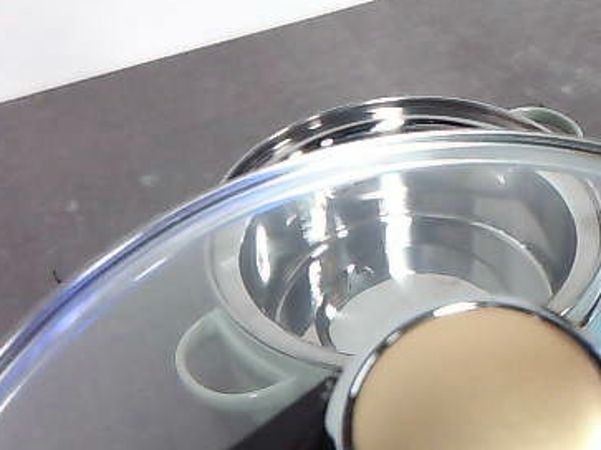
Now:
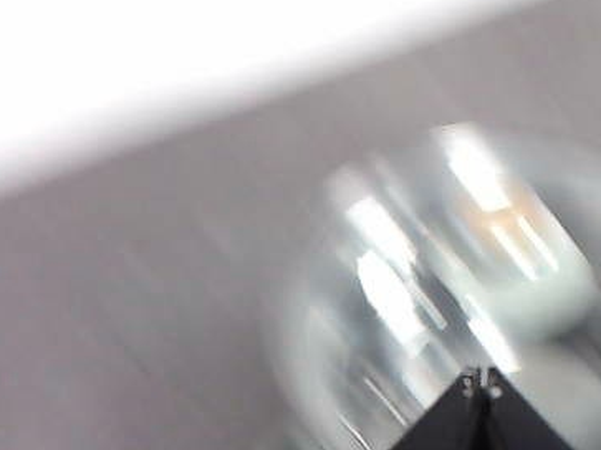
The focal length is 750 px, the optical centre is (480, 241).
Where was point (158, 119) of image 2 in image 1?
[81, 69]
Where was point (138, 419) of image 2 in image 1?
hidden
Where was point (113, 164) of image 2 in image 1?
[35, 110]
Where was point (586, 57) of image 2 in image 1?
[500, 25]
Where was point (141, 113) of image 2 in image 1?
[64, 62]
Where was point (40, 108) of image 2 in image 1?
out of view
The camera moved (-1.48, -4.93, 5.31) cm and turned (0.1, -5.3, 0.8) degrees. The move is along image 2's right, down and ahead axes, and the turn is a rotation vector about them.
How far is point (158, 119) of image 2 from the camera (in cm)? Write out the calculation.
In image 1: (81, 69)
Lens distortion: small
Corrected for the turn = (81, 69) rotated by (-0.1, 5.3, -0.8) degrees = (164, 83)
Shift in y = 83 - 119 = -36 px
Pixels from centre = 83 - 241 = -158 px
Depth = (focal length × move down - pixels from centre × move ahead) / shift = (750 × (-4.93) - (-158) × 5.31) / (-36) = (-3697.5 - (-838.98)) / (-36) = -2858.52 / (-36) = 79.4 cm
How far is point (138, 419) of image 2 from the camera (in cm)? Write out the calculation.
In image 1: hidden, so can't triangulate
Depth ≈ 52.6 cm
